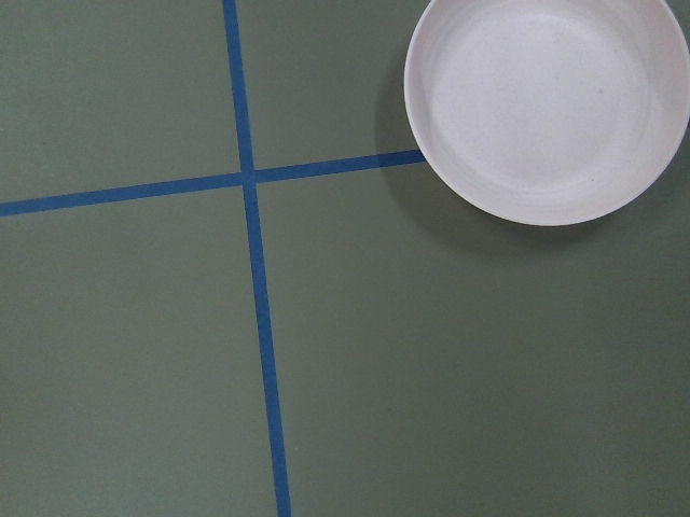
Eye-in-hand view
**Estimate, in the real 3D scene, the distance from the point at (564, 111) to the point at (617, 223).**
3.6 inches

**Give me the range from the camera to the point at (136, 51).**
14.8 inches

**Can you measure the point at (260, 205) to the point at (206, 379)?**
5.3 inches

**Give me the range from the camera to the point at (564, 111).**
14.6 inches

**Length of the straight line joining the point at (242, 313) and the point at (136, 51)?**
8.4 inches

